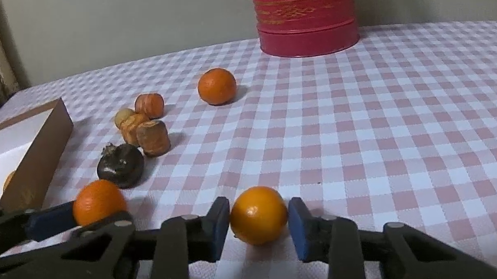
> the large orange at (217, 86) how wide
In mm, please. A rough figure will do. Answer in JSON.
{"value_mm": 41}
